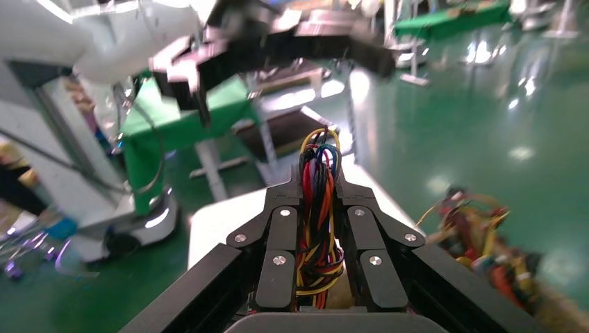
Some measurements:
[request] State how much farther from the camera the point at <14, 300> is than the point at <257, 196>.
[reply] 78 cm.
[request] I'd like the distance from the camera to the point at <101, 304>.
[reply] Around 162 cm.
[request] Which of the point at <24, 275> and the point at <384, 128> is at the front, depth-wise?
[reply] Going with the point at <24, 275>.
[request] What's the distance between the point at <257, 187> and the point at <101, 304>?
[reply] About 115 cm, straight-line.
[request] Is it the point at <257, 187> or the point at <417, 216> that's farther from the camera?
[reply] I think the point at <257, 187>.
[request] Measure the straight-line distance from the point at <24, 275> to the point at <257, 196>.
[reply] ~199 cm
